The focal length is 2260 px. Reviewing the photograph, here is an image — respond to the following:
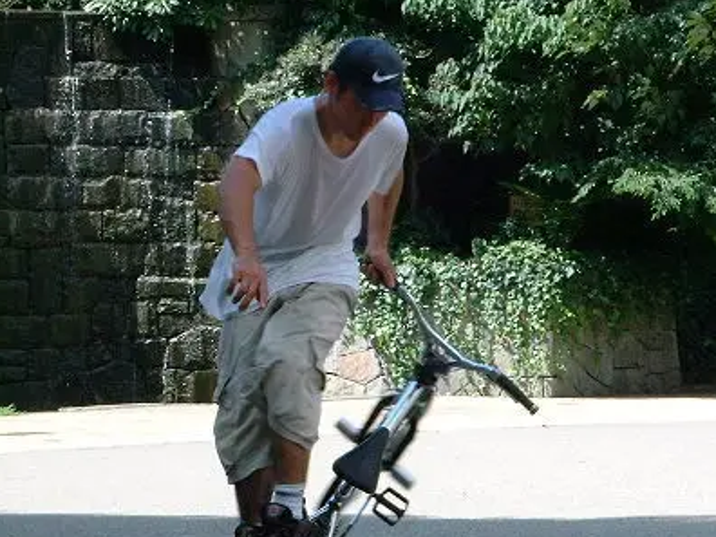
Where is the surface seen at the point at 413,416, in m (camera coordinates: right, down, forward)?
(0.15, 0.41, 6.26)

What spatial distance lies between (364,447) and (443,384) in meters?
13.8

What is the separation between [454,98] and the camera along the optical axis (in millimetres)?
19982

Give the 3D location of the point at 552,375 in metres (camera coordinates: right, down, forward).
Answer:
(1.71, 0.94, 19.87)

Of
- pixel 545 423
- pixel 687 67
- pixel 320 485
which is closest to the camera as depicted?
pixel 320 485

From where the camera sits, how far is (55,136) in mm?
20929

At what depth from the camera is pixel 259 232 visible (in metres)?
6.10

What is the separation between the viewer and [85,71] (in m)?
21.1

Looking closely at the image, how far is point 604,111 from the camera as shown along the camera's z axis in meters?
19.8

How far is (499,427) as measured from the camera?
16084 mm

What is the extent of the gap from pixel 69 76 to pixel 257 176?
15494 millimetres

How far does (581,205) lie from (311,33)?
2.96m

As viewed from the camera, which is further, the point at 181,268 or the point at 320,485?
the point at 181,268

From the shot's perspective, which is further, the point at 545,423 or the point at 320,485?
the point at 545,423

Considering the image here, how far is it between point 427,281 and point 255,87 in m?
2.44

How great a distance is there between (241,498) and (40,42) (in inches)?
605

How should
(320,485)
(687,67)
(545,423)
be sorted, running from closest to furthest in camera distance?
(320,485) → (545,423) → (687,67)

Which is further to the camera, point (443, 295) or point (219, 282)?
point (443, 295)

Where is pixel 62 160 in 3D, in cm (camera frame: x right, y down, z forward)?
(-275, -101, 2096)

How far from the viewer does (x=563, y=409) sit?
18.1 meters

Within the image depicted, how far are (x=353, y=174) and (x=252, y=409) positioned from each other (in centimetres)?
68

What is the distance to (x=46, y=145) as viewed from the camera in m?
20.9

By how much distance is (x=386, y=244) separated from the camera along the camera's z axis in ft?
21.8
